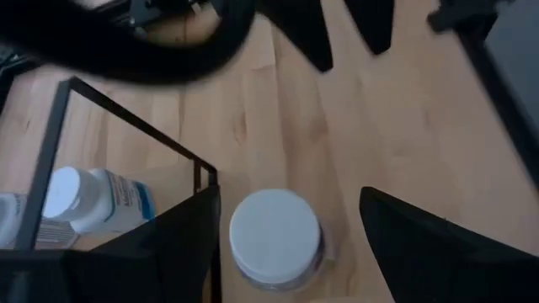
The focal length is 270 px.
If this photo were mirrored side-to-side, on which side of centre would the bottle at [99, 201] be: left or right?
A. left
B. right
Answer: B
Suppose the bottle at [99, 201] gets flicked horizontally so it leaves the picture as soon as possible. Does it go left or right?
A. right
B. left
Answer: B
